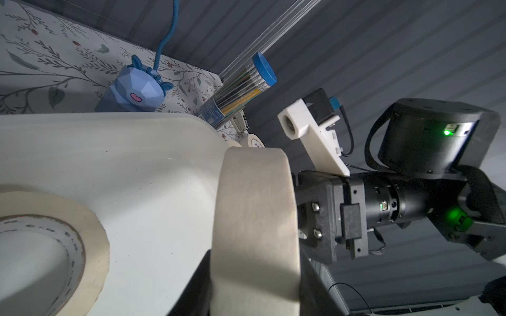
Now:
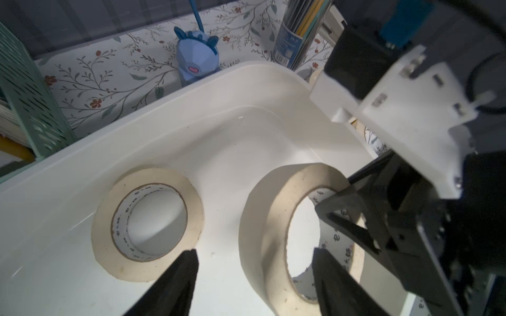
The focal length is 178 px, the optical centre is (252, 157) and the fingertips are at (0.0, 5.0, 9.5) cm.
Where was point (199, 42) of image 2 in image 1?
[153, 80]
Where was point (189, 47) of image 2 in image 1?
[143, 79]
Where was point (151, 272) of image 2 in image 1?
out of view
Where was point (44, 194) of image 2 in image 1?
out of view
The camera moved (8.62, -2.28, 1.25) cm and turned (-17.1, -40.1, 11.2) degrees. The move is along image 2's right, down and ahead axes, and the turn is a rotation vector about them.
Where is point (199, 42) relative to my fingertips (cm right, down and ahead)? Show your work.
In image 1: (153, 80)
Lens distortion: small
Without the rotation = (153, 80) rotated by (17.1, 40.1, -11.2) degrees = (264, 33)
Shift in x = 264 − 199 = 65 px
Pixels from centre = 264 − 252 = 12 px
Depth = (focal length × move right − pixels from centre × move ahead) / shift = (178 × 8.62 − 12 × 1.25) / 65 = (1534.36 − 15) / 65 = 1519.36 / 65 = 23.4 cm
Right of the camera ≈ -7.1 cm
Down from the camera ≈ -14.2 cm
Offset = (right, down, depth) − fingertips = (-7.1, -14.2, 23.4) − (0.0, 5.0, 9.5) = (-7.1, -19.2, 13.9) cm
Between the fingers? no
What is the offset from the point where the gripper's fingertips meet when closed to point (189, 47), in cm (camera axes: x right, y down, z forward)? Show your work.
In image 1: (143, 79)
Lens distortion: small
Without the rotation = (143, 79) rotated by (17.1, 40.1, -11.2) degrees = (256, 37)
Shift in x = 256 − 189 = 67 px
Pixels from centre = 256 − 252 = 4 px
Depth = (focal length × move right − pixels from centre × move ahead) / shift = (178 × 8.62 − 4 × 1.25) / 67 = (1534.36 − 5) / 67 = 1529.36 / 67 = 22.8 cm
Right of the camera ≈ -8.1 cm
Down from the camera ≈ -13.3 cm
Offset = (right, down, depth) − fingertips = (-8.1, -13.3, 22.8) − (0.0, 5.0, 9.5) = (-8.1, -18.3, 13.3) cm
Between the fingers? no
